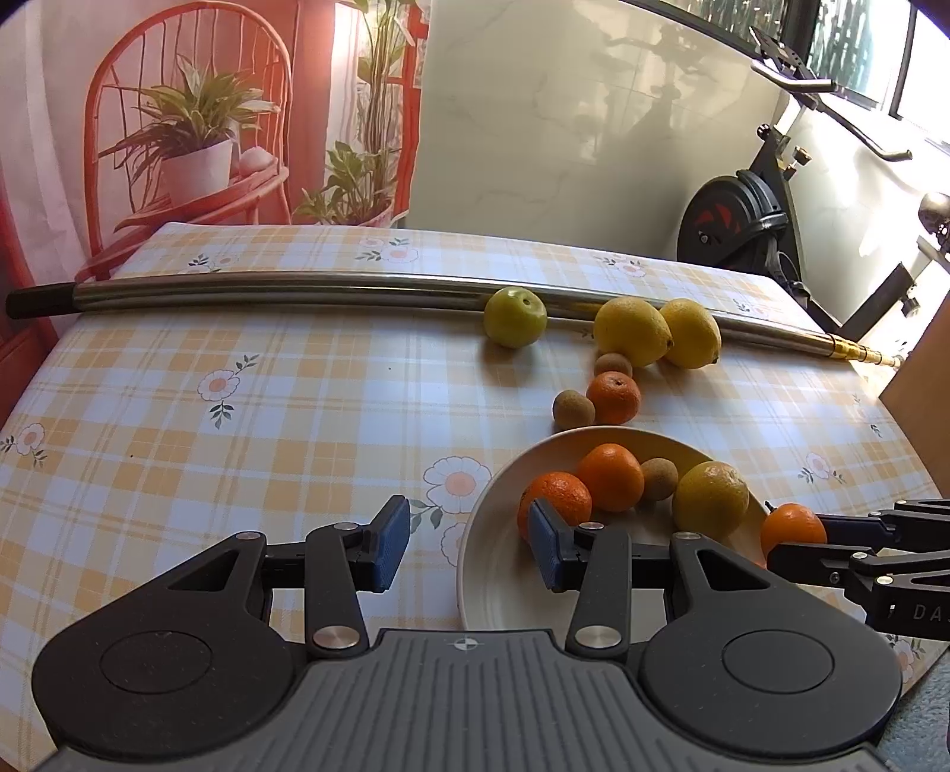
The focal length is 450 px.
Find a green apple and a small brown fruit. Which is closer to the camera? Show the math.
Green apple: at (516, 315), depth ≈ 31.5 cm
Small brown fruit: at (572, 411), depth ≈ 27.8 cm
Compare the depths: 27.8 < 31.5
Answer: small brown fruit
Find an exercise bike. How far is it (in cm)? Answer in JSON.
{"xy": [740, 223], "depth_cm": 105.2}
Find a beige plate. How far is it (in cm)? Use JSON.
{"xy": [503, 593], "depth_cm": 20.0}
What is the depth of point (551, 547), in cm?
10.9
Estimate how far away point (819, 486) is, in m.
0.28
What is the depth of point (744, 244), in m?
1.03
